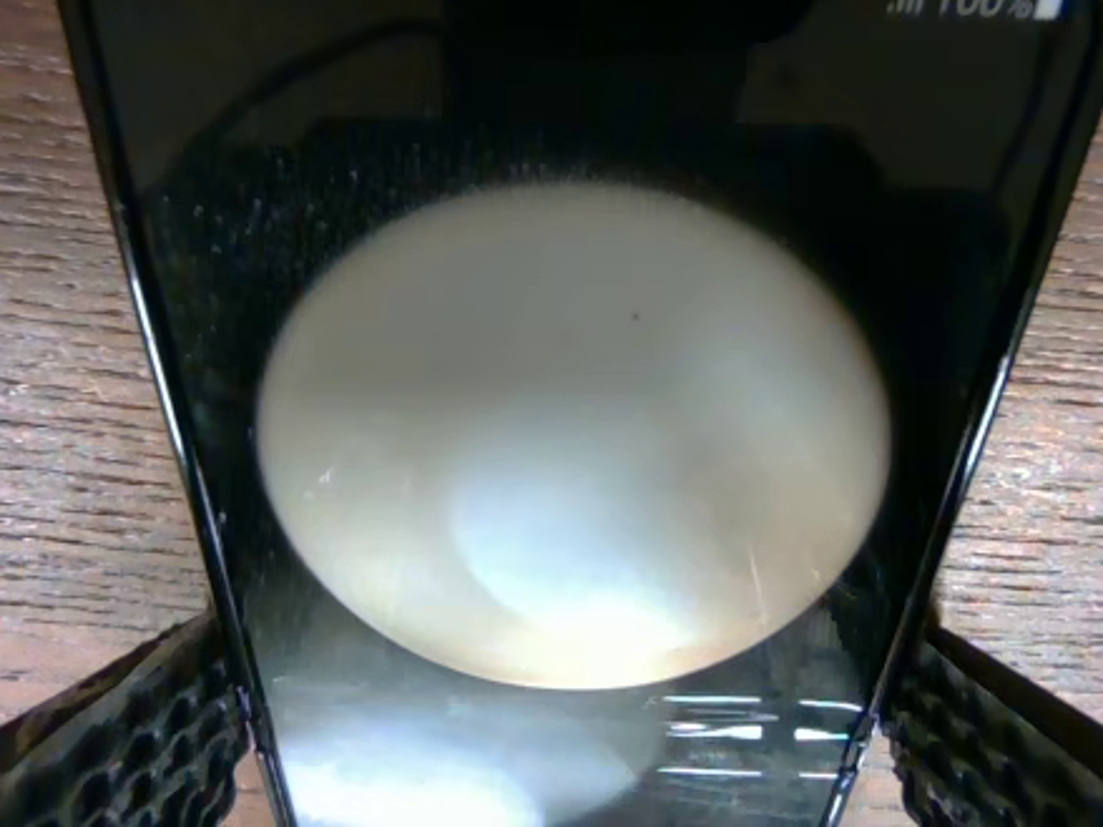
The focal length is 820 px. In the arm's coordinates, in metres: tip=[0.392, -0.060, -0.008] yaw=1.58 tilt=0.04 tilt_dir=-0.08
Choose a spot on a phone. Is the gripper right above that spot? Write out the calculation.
Phone: at (840, 76)
Going straight down, the gripper lands at: (578, 664)
Error right in the image ≈ 0.019 m
Error up in the image ≈ 0.067 m
Image right, in the arm's axes = (cos(yaw), sin(yaw)) = (cos(1.58), sin(1.58)) = (-0.009, 1.000)
Image up, in the arm's axes = (-sin(yaw), cos(yaw)) = (-1.000, -0.009)
Move = error right × image right + error up × image up = 0.019 × (-0.009, 1.000) + 0.067 × (-1.000, -0.009) = (-0.067, 0.018) m
Target = tip + move = (0.392, -0.060) + (-0.067, 0.018) = (0.325, -0.042) m
Distance to move = √((-0.067)² + 0.018²) = 0.069 m
Lined up (within 0.02 m)? 0.069 ≥ 0.02, so no
